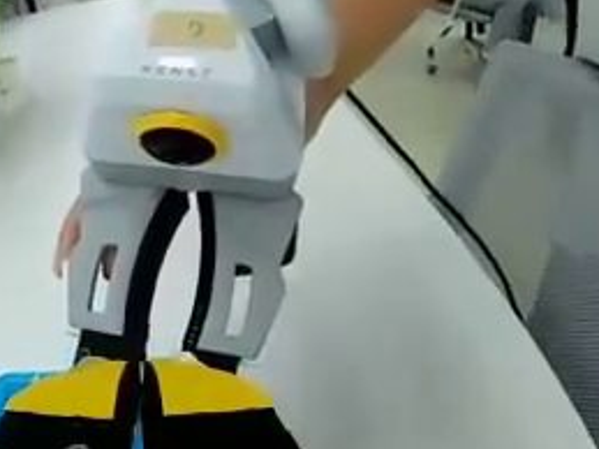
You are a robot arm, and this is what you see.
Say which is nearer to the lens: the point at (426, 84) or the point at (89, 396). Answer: point at (89, 396)
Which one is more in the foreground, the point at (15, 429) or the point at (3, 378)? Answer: point at (15, 429)
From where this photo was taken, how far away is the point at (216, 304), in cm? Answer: 17.2
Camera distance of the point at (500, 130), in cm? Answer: 41.7
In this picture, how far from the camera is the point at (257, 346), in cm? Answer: 17.3
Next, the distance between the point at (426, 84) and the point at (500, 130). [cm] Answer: 242.5
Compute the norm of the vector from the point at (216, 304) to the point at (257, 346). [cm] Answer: 2.2
